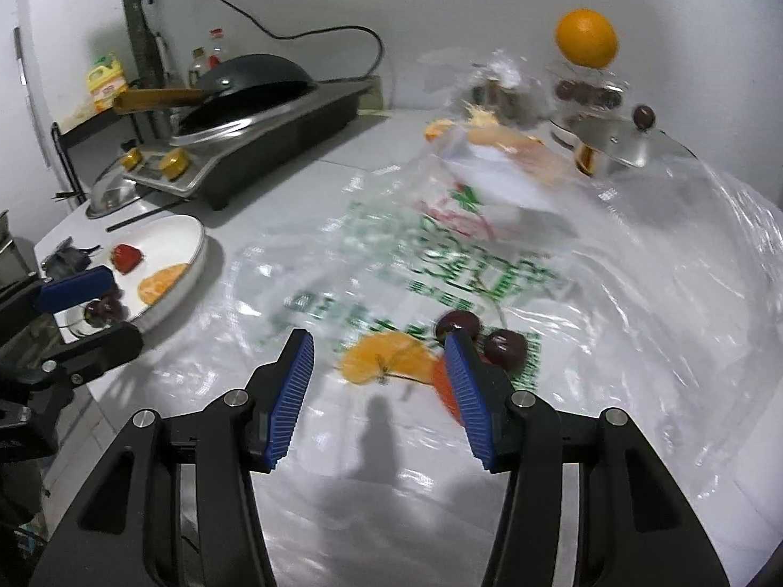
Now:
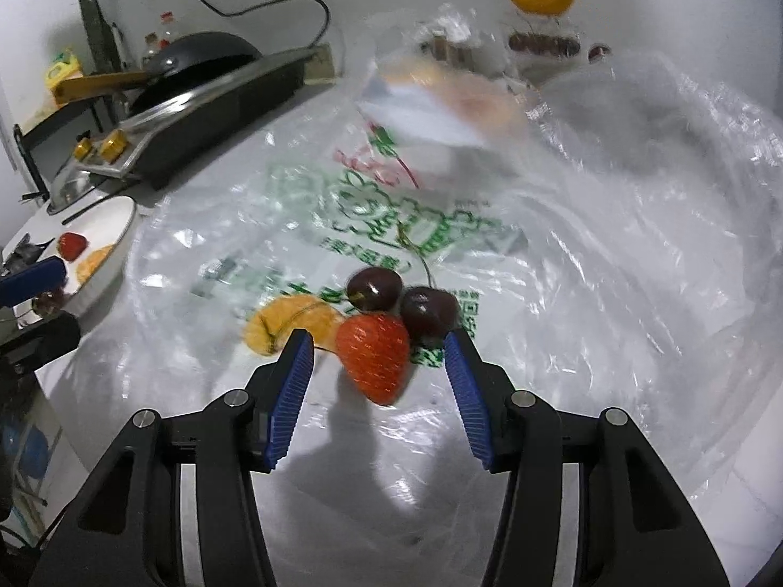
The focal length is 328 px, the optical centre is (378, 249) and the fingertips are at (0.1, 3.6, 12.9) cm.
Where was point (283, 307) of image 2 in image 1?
[380, 343]
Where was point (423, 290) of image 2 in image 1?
[502, 332]
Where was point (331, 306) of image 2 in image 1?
[422, 343]
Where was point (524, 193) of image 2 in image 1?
[580, 252]
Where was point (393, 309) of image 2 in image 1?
[475, 347]
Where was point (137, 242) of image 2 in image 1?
[233, 273]
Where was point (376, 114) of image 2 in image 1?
[463, 174]
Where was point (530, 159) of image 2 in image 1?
[588, 223]
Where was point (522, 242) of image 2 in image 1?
[575, 292]
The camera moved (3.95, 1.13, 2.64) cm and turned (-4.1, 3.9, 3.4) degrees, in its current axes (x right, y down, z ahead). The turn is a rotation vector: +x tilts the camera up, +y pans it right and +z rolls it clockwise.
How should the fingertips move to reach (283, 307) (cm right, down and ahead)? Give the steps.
Same point in image 1: (380, 343)
Lens distortion: small
With the camera's turn undone = (380, 343) rotated by (4.1, -3.9, -3.4) degrees = (363, 319)
Parallax in x = 363 - 283 = 80 px
Pixels from centre = 363 - 378 = -15 px
Depth = (focal length * move right - pixels from centre * move ahead) / parallax = (328 * 3.95 - (-15) * 2.64) / 80 = (1295.6 - (-39.6)) / 80 = 1335.2 / 80 = 16.7 cm
Right of the camera ≈ -5.1 cm
Down from the camera ≈ 3.1 cm
Offset = (right, down, depth) - fingertips = (-5.1, 3.1, 16.7) - (0.1, 3.6, 12.9) = (-5.2, -0.5, 3.8) cm
Between the fingers? no
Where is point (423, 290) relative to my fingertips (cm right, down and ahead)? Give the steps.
Same point in image 1: (502, 332)
Lens distortion: too large to triangulate
Depth by eye ≈ 15.1 cm
Right of the camera = (x - centre x) * depth / focal length = (423 - 378) * 15.1 / 328 = 2.1 cm
Down from the camera = (y - centre y) * depth / focal length = (290 - 249) * 15.1 / 328 = 1.9 cm
Offset = (right, down, depth) - fingertips = (2.1, 1.9, 15.1) - (0.1, 3.6, 12.9) = (2.0, -1.7, 2.2) cm
Between the fingers? no
